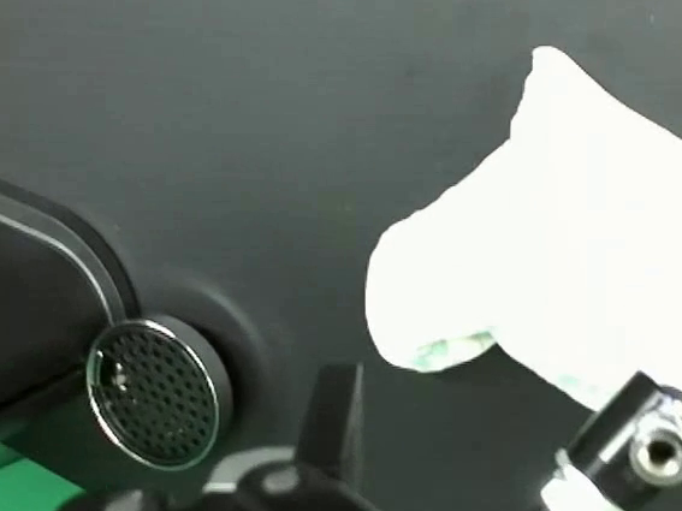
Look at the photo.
Q: distance between the round perforated drip tray at (x=158, y=391) and point (x=58, y=322)?
6.7 centimeters

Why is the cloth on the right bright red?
The cloth on the right isn't red; it's white, with a few faint greenish marks.

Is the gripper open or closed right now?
It looks open.

Let me know the depth of the round perforated drip tray at (x=158, y=391).
51.2 centimeters

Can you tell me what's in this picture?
A bunched white cloth lies on a dark surface near a round metal-rimmed piece full of holes, with parts of a gripper at the bottom edge and a bit of green in the corner.

